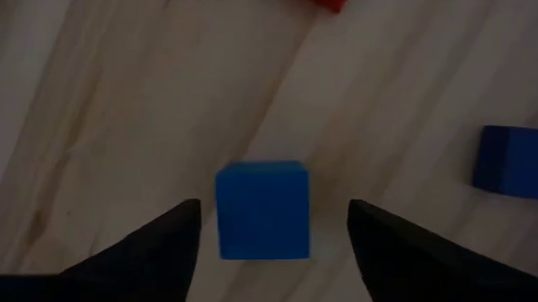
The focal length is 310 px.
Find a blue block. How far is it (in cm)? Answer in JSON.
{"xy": [261, 187], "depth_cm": 9.3}
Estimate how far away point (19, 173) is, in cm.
13.5
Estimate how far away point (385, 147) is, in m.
0.120
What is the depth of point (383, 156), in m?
0.121
